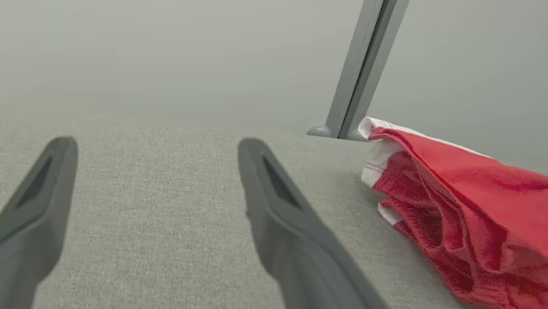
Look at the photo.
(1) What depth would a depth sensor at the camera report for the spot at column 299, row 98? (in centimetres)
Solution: About 74.0 cm.
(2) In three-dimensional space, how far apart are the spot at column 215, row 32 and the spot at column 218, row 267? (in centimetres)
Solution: About 48.4 cm.
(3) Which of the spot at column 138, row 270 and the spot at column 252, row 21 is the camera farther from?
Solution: The spot at column 252, row 21.
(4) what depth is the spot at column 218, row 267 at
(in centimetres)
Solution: About 25.6 cm.
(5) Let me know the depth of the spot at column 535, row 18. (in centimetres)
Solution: About 72.6 cm.
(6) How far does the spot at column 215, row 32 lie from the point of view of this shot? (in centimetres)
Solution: About 65.9 cm.
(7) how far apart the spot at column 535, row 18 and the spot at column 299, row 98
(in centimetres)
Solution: About 36.8 cm.
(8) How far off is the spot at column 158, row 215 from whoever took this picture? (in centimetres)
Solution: About 28.2 cm.
